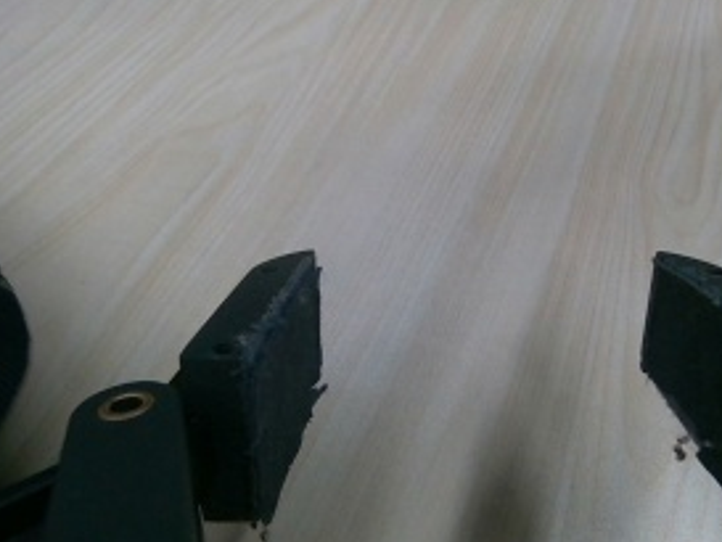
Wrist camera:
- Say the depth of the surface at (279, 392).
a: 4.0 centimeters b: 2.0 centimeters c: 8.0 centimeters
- c
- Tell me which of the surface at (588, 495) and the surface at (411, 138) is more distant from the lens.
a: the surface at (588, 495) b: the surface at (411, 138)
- b
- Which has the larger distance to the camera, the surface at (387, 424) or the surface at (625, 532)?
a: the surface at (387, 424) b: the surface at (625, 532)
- a
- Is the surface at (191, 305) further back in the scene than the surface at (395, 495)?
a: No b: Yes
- b
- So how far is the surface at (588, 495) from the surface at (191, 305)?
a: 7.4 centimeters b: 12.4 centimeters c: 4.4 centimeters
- b
